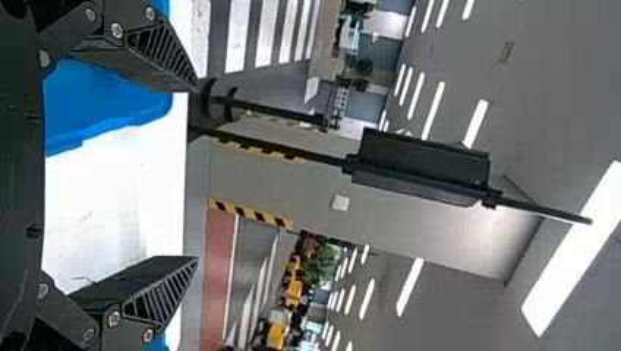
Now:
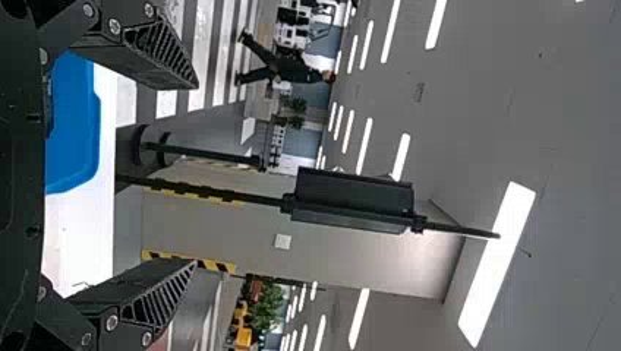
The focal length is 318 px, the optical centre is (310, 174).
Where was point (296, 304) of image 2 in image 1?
[346, 266]
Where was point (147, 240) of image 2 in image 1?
[213, 190]
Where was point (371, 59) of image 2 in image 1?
[450, 15]
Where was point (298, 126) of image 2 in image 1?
[362, 89]
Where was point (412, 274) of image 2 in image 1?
[475, 250]
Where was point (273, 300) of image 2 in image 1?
[324, 258]
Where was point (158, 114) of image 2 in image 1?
[227, 69]
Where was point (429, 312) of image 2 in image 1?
[490, 292]
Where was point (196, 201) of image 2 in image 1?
[260, 155]
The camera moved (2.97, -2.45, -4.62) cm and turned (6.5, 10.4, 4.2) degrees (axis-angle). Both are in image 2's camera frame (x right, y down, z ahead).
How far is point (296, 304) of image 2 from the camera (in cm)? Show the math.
Same point in image 1: (346, 266)
Lens distortion: small
With the camera's turn undone = (346, 266) rotated by (-6.5, -10.4, -4.2) degrees = (297, 305)
Disparity in x = 297 - 296 = 1 px, too small to triangulate
Depth: about 1039.8 cm
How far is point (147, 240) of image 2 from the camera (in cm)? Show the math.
Same point in image 1: (213, 190)
Lens distortion: small
With the camera's turn undone = (213, 190) rotated by (-6.5, -10.4, -4.2) degrees = (146, 239)
Disparity in x = 146 - 147 = -1 px, too small to triangulate
Depth: about 262.9 cm
